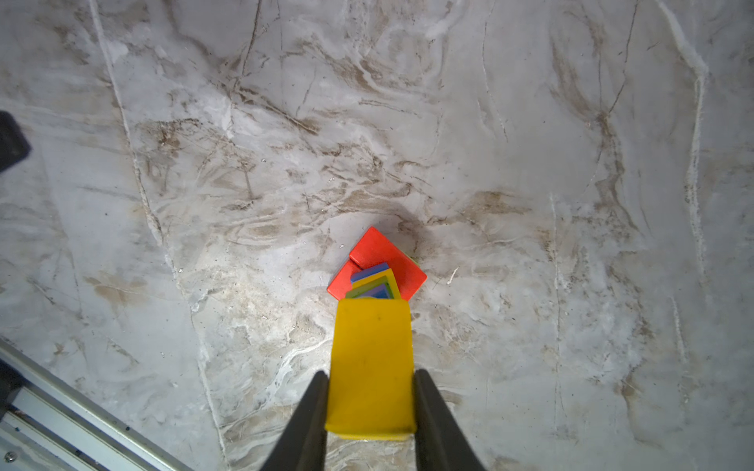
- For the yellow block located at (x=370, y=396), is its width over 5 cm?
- No.
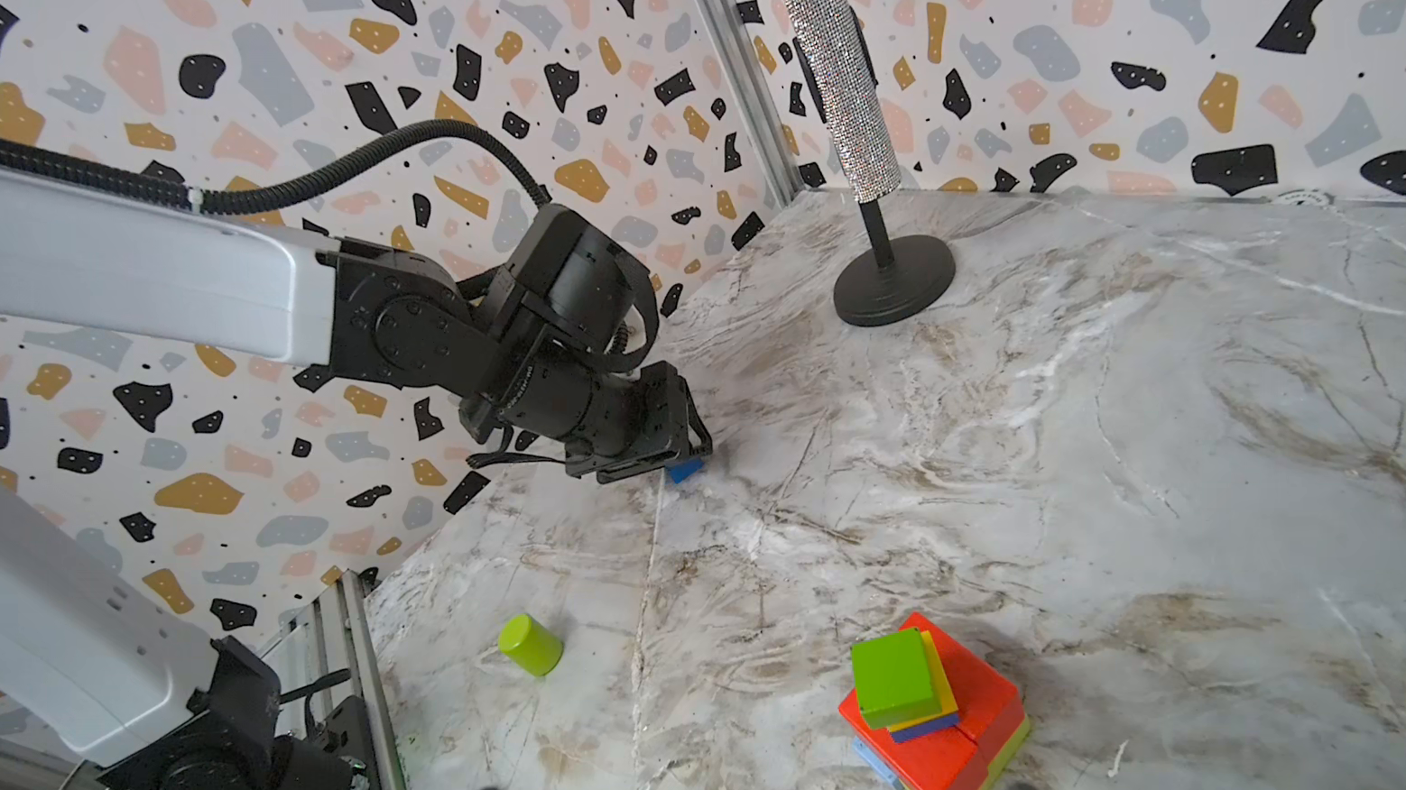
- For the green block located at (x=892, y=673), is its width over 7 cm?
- No.
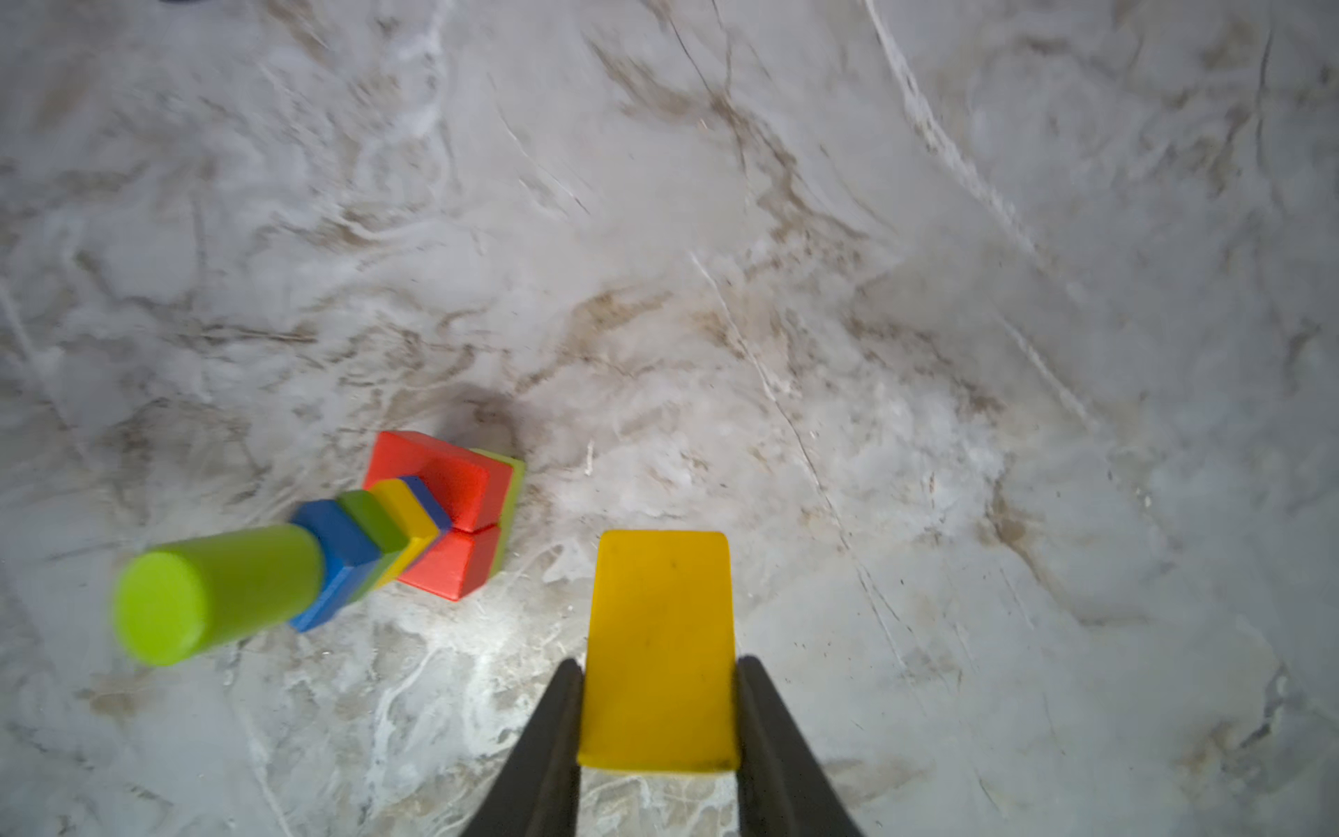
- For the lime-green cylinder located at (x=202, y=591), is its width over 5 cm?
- No.
